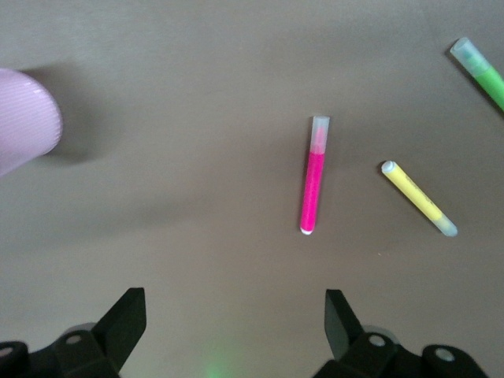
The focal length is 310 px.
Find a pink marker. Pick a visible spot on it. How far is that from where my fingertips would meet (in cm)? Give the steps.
Where the fingertips would meet: pixel (234, 307), depth ≈ 16.4 cm
Pink marker: pixel (312, 175), depth ≈ 31.9 cm
Ahead = object depth - fingertip depth = 31.9 - 16.4 = 15.5 cm
Right of the fingertips ≈ 7.1 cm
Down from the fingertips ≈ -8.0 cm
Straight-line distance = sqrt(ahead^2 + right^2 + down^2) = sqrt(15.5^2 + 7.1^2 + (-8.0)^2) = 18.8 cm
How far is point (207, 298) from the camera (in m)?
0.40
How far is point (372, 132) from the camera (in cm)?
31.0
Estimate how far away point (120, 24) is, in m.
0.26
